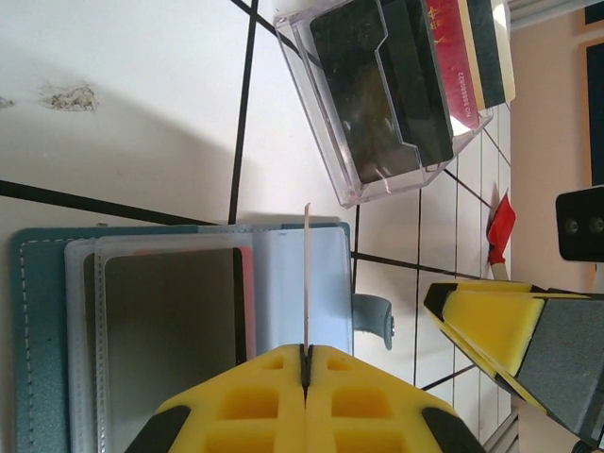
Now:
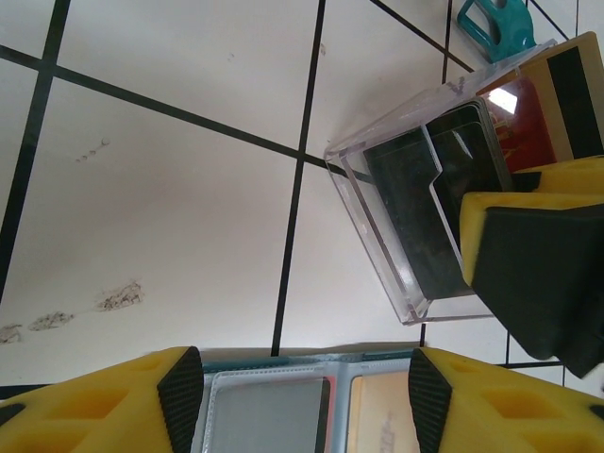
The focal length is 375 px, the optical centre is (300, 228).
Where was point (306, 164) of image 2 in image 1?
[258, 25]
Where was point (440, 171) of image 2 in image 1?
[386, 35]
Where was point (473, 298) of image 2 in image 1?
[402, 178]
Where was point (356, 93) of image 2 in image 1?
out of view
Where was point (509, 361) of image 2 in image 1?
[419, 262]
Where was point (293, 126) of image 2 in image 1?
out of view
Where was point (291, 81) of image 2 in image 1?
out of view
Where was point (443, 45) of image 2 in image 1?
out of view
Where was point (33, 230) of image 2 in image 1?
out of view
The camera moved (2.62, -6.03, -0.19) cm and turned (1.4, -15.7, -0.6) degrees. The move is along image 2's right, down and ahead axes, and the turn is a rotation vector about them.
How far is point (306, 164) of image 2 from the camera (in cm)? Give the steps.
Same point in image 1: (258, 25)
Lens distortion: small
Without the rotation = (258, 25) rotated by (-1.4, 15.7, 0.6) degrees = (363, 35)
Shift in y = 35 - 164 = -129 px
Pixels from centre = 35 - 228 = -193 px
Depth = (focal length * move down - pixels from centre * move ahead) / shift = (375 * (-6.03) - (-193) * (-0.19)) / (-129) = (-2261.25 - 36.67) / (-129) = -2297.92 / (-129) = 17.8 cm
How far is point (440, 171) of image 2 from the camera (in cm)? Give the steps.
Same point in image 1: (386, 35)
Lens distortion: small
Without the rotation = (386, 35) rotated by (-1.4, 15.7, 0.6) degrees = (505, 28)
Shift in y = 28 - 171 = -143 px
Pixels from centre = 28 - 228 = -200 px
Depth = (focal length * move down - pixels from centre * move ahead) / shift = (375 * (-6.03) - (-200) * (-0.19)) / (-143) = (-2261.25 - 38) / (-143) = -2299.25 / (-143) = 16.1 cm
